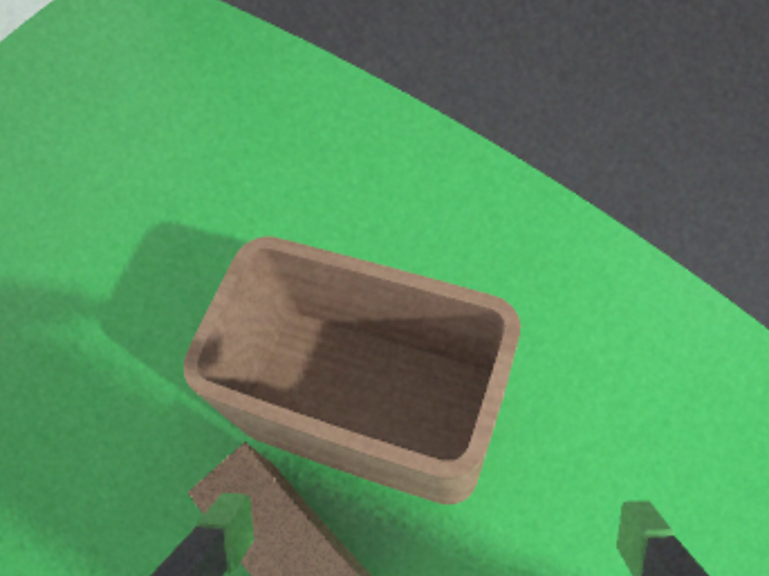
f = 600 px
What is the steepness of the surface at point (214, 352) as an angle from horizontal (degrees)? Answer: approximately 89°
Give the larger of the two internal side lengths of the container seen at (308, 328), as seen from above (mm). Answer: approximately 138 millimetres
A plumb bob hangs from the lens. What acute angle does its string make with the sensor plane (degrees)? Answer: approximately 61°
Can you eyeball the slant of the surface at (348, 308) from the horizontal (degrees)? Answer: approximately 90°
